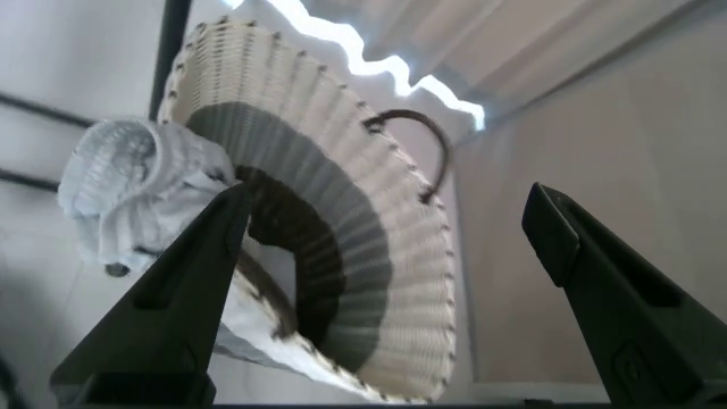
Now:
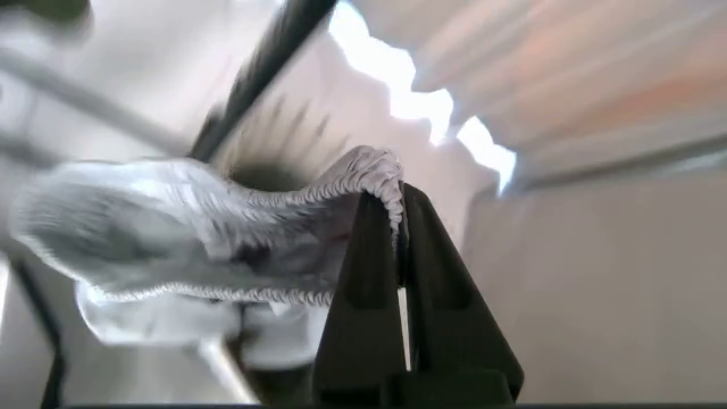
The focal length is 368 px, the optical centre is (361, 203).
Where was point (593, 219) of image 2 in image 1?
[577, 123]
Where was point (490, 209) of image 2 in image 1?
[473, 150]
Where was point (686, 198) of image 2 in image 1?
[661, 71]
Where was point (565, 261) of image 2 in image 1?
[560, 171]
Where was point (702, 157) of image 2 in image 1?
[664, 34]
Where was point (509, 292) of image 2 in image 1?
[513, 220]
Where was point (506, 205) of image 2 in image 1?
[487, 140]
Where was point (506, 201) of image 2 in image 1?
[486, 137]
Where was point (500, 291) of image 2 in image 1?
[504, 222]
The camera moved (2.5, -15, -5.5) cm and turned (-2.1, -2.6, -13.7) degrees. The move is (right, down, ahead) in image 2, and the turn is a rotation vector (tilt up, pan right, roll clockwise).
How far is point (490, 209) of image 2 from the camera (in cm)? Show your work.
Same point in image 1: (473, 150)
Lens distortion: small
Without the rotation = (473, 150) rotated by (2.1, 2.6, 13.7) degrees = (503, 166)
Shift in y = 166 - 209 = -43 px
Pixels from centre = 166 - 203 = -37 px
Depth = (focal length * move down - pixels from centre * move ahead) / shift = (368 * (-15) - (-37) * (-5.5)) / (-43) = (-5520 - 203.5) / (-43) = -5723.5 / (-43) = 133.1 cm
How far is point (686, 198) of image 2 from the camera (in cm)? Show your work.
Same point in image 1: (661, 71)
Lens distortion: small
Without the rotation = (661, 71) rotated by (2.1, 2.6, 13.7) degrees = (719, 131)
Shift in y = 131 - 198 = -67 px
Pixels from centre = 131 - 203 = -72 px
Depth = (focal length * move down - pixels from centre * move ahead) / shift = (368 * (-15) - (-72) * (-5.5)) / (-67) = (-5520 - 396) / (-67) = -5916 / (-67) = 88.3 cm
